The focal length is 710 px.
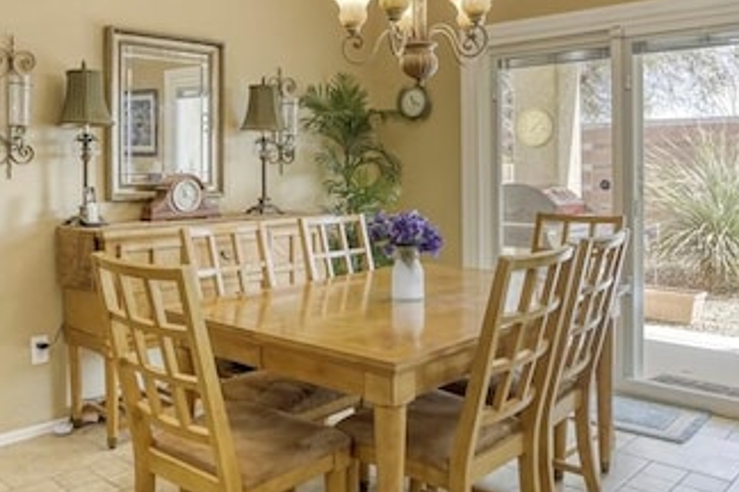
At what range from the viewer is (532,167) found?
442cm

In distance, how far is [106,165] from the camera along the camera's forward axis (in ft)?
11.8

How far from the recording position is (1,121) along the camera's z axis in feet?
10.4

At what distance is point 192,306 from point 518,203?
311cm

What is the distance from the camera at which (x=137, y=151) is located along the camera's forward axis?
12.1ft

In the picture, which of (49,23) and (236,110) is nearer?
(49,23)

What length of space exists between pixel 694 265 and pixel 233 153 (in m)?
2.62

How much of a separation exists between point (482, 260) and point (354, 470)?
8.05 ft

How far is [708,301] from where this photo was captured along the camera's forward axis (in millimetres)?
3889

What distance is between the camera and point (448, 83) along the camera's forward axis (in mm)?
4656

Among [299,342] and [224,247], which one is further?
[224,247]

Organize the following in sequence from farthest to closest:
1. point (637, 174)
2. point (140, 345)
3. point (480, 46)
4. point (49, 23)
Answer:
point (637, 174)
point (49, 23)
point (480, 46)
point (140, 345)

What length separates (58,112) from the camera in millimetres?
3365

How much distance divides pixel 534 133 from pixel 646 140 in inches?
26.4

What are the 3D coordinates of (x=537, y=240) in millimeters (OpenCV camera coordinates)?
(774, -42, 3406)

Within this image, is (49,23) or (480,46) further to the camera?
(49,23)

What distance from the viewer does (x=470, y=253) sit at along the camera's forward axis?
4.64 metres

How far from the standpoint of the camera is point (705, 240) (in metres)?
3.84

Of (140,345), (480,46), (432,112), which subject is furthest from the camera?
(432,112)

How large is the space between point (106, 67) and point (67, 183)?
0.63m

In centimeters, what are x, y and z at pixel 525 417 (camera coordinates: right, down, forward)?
(48, 52, 234)

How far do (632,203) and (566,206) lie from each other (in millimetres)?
390

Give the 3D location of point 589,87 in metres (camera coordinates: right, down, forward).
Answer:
(1.26, -0.93, 4.11)
